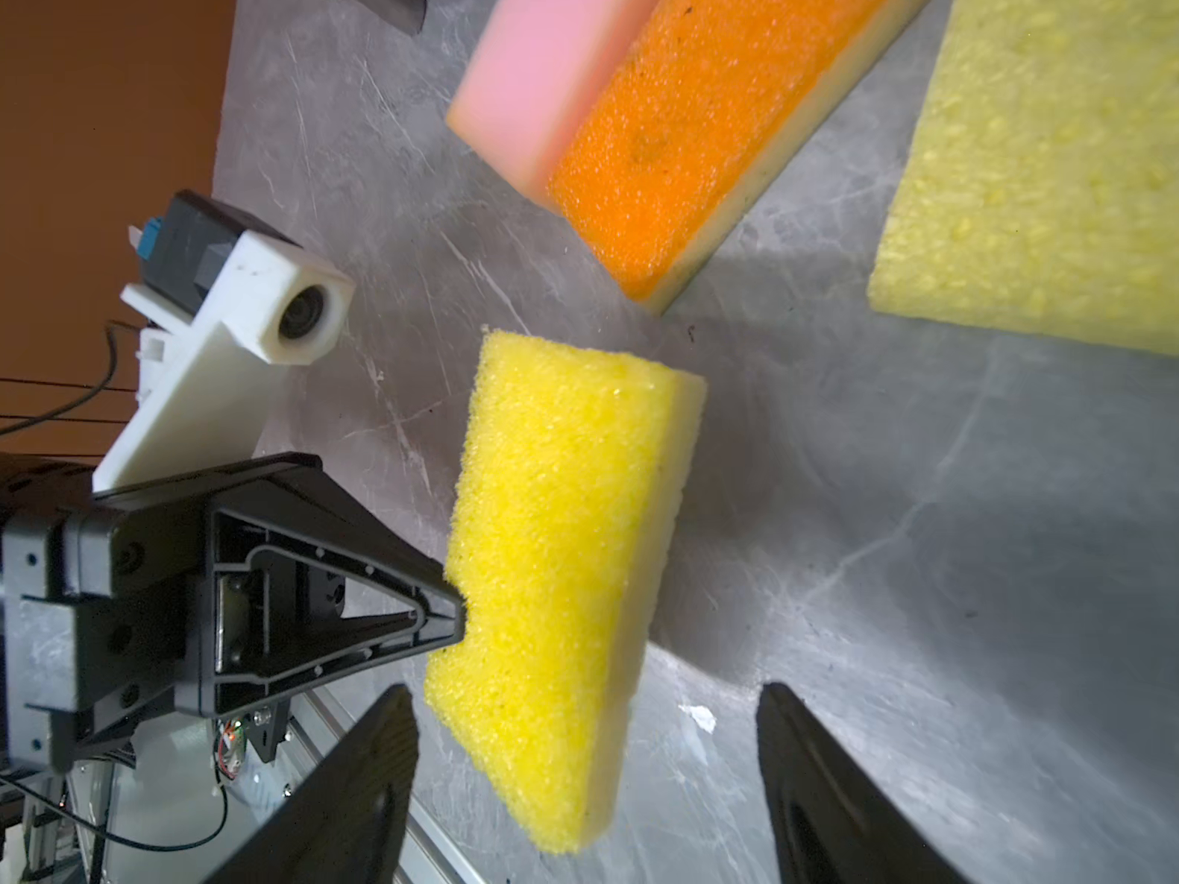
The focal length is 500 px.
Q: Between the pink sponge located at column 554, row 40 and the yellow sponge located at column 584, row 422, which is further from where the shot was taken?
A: pink sponge
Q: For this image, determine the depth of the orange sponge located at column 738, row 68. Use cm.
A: 15.4
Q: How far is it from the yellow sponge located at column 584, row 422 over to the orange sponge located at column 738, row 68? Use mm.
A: 116
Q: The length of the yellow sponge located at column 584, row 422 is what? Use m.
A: 0.118
